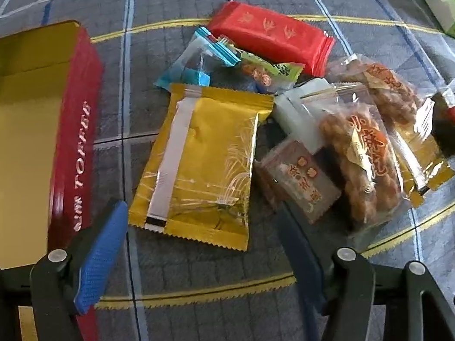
1. If a camera held a short fixed distance away must tile images to capture a whole object, which of the small brown packet @ column 298, row 181 or the yellow packet @ column 204, row 159 would need fewer tiles?
the small brown packet
2. A point further along the ray from the yellow packet @ column 204, row 159 past the small brown packet @ column 298, row 181 lies on which side of the small brown packet @ column 298, row 181, right or left?
right
3. Which way should the small brown packet @ column 298, row 181 be pushed to move it toward the middle of the photo, left or right?
left
4. Which item needs a wide doorway for the arm to carry it through, the small brown packet @ column 298, row 181 or the yellow packet @ column 204, row 159?
the yellow packet
